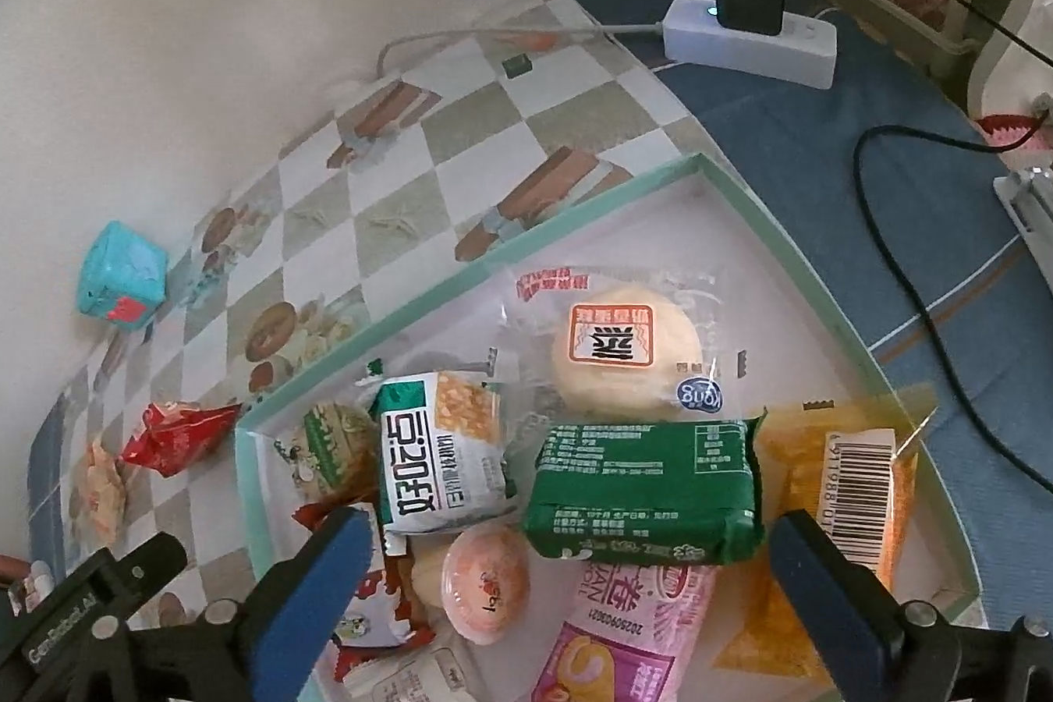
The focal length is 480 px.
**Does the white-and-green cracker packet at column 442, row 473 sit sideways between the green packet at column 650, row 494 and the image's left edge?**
Yes.

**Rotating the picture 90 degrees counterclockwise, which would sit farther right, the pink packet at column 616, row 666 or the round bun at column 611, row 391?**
The pink packet.

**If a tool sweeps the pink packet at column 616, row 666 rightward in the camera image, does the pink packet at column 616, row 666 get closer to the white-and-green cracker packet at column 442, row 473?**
No.

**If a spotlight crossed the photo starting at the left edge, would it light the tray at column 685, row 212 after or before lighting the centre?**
After.

